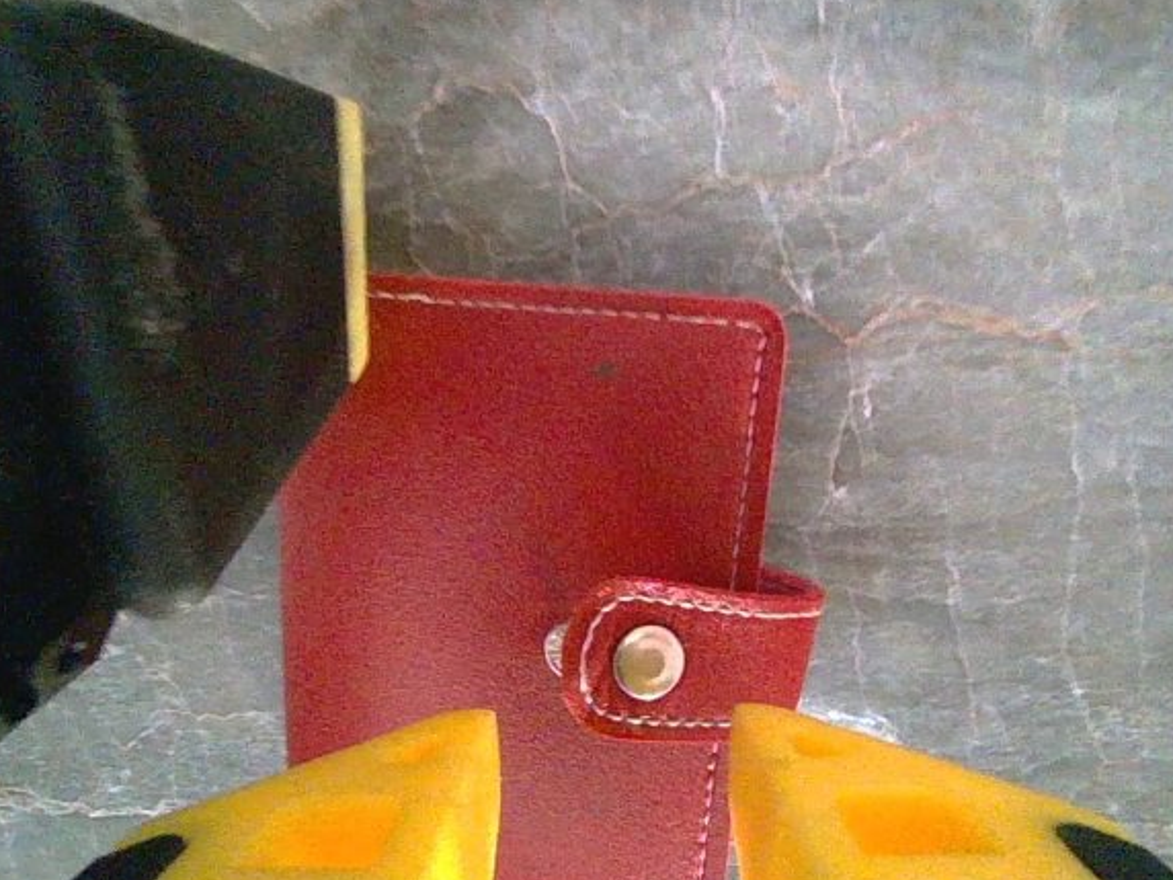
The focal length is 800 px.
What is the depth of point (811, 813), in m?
0.067
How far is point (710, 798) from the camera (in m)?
0.122
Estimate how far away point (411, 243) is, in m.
0.129
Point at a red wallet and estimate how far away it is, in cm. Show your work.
Position in the image: (540, 472)
Opposite edges: (284, 596), (812, 630)
Apparent size = √((812 - 284)² + (630 - 596)²) = 529 px
Actual size ≈ 8.1 cm
Depth = focal length × actual size / apparent size = 800 × 8.1 / 529 = 12.2 cm
